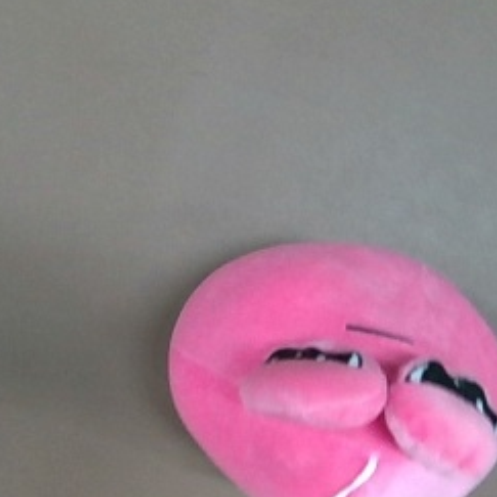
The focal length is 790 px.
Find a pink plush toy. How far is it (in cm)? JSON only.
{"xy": [340, 381], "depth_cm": 33.0}
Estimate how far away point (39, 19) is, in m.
0.472
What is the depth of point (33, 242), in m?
0.491
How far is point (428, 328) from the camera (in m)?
0.403
